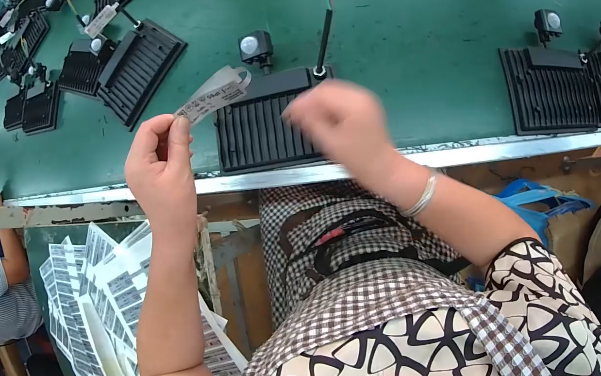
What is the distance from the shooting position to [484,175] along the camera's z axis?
102.0 centimetres

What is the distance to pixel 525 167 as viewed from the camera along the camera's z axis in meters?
0.93

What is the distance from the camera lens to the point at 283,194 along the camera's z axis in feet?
2.19

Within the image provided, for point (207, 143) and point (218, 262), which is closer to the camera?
point (207, 143)

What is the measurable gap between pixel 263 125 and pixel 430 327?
0.30 meters

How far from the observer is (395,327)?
209 millimetres

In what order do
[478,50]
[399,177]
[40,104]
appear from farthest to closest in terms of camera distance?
[40,104]
[478,50]
[399,177]

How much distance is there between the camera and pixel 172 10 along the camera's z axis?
44.5cm

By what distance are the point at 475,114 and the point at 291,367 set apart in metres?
0.37

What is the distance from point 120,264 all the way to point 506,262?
541 mm

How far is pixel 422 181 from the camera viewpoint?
0.968 ft

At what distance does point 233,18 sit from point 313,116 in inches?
11.18

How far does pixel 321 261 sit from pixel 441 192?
20.9 cm

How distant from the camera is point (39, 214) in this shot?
303 millimetres

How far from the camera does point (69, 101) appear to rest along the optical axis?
51.9 centimetres

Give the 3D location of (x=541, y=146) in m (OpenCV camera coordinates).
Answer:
(0.349, -0.052, 0.320)

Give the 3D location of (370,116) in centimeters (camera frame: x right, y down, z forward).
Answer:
(6.8, -6.9, 27.8)

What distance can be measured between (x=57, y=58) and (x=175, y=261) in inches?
28.98

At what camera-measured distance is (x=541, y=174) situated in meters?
0.93

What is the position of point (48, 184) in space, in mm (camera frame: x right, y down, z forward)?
(-619, 2, 538)

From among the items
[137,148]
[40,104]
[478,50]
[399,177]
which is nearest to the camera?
[137,148]

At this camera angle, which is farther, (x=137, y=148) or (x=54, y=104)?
(x=54, y=104)
